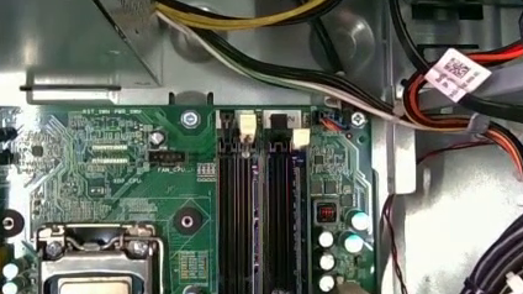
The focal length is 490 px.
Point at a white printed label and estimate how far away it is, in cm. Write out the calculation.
Position in the image: (457, 74)
Edge pixels: (438, 62), (475, 88)
Apparent span = √((475 - 438)² + (88 - 62)²) = 45 px
Real span ≈ 1.3 cm
Depth = focal length · real span / apparent span = 490 · 1.3 / 45 = 14.2 cm
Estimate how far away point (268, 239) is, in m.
0.203
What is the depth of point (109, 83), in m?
0.206
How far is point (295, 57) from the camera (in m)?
0.223
